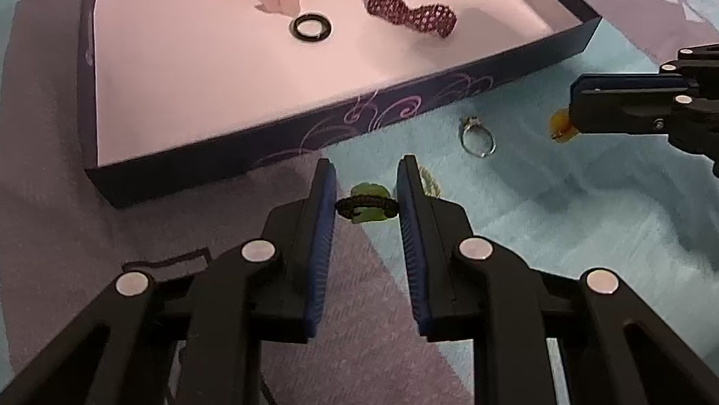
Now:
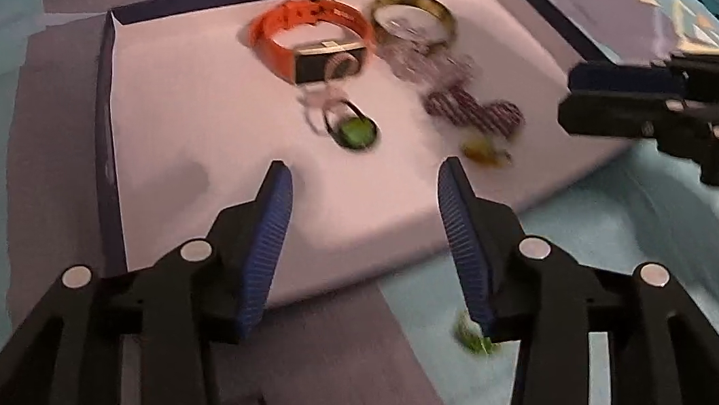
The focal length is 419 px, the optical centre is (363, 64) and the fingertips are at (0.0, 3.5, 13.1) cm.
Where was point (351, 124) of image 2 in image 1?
[304, 22]
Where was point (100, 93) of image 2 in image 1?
[85, 6]
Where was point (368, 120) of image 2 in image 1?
[320, 19]
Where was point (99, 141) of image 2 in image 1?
[82, 38]
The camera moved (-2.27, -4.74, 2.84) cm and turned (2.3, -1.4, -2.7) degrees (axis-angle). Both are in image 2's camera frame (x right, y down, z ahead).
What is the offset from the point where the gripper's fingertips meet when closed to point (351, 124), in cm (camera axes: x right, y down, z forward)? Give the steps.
In image 1: (304, 22)
Lens distortion: small
With the camera's turn undone = (304, 22) rotated by (-2.3, 1.4, 2.7) degrees = (316, 37)
Parallax in y = 37 - 124 = -87 px
Pixels from centre = 37 - 64 = -27 px
Depth = (focal length · move down - pixels from centre · move ahead) / parallax = (419 · (-4.74) - (-27) · 2.84) / (-87) = (-1986.06 - (-76.68)) / (-87) = -1909.38 / (-87) = 21.9 cm
Right of the camera = (x - centre x) · depth / focal length = (351 - 363) · 21.9 / 419 = -0.6 cm
Down from the camera = (y - centre y) · depth / focal length = (124 - 64) · 21.9 / 419 = 3.1 cm
From the fingertips = (right, down, depth) - fingertips = (-0.6, 3.1, 21.9) - (0.0, 3.5, 13.1) = (-0.6, -0.4, 8.8) cm
If I closed now, would that point be between the fingertips? no
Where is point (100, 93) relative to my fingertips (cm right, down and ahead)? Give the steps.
In image 1: (85, 6)
Lens distortion: too large to triangulate
Depth by eye ≈ 17.4 cm
Right of the camera ≈ -12.8 cm
Down from the camera ≈ 1.4 cm
From the fingertips = (right, down, depth) - fingertips = (-12.8, 1.4, 17.4) - (0.0, 3.5, 13.1) = (-12.8, -2.1, 4.3) cm
If I closed now, would that point be between the fingertips? no
